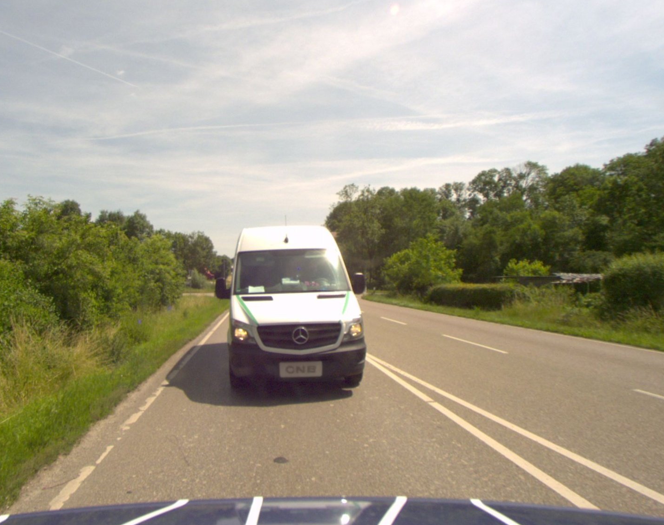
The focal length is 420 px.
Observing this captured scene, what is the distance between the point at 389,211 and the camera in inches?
2561

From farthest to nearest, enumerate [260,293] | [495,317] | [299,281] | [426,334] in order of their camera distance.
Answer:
[495,317], [426,334], [299,281], [260,293]

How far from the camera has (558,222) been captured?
62.6 metres

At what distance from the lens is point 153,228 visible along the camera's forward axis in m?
73.1

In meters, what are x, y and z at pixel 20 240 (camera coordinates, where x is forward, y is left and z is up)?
(9.00, 7.46, 0.55)

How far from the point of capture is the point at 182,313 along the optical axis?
20.5 metres

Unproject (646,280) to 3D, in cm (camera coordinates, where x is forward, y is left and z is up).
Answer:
(1491, -931, -61)

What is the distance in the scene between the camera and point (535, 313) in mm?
19122

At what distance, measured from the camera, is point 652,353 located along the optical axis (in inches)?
426

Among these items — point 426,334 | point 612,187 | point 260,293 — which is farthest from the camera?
point 612,187

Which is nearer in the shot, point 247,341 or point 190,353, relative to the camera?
point 247,341

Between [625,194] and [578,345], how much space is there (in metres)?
63.9

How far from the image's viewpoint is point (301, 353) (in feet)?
18.9

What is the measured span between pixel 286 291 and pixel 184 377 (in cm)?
249

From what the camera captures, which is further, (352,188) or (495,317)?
(352,188)

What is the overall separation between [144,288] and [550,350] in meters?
15.6

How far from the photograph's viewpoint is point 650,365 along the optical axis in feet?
30.3

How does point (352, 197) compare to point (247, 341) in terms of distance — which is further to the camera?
point (352, 197)

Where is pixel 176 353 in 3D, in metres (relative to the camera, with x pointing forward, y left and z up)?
(9.08, 3.61, -2.07)

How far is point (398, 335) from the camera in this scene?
13.0 m

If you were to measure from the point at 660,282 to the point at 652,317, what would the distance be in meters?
1.26

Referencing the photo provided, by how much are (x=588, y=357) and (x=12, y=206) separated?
13.4 m

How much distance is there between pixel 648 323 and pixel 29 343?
16.3 metres
